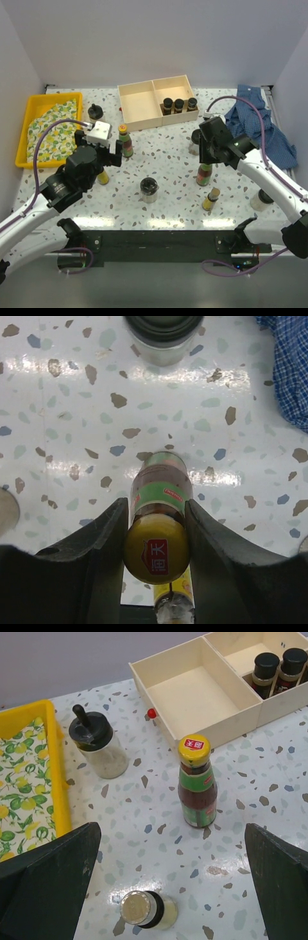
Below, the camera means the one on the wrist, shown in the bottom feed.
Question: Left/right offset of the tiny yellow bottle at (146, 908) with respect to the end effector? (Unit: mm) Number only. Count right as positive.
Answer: -26

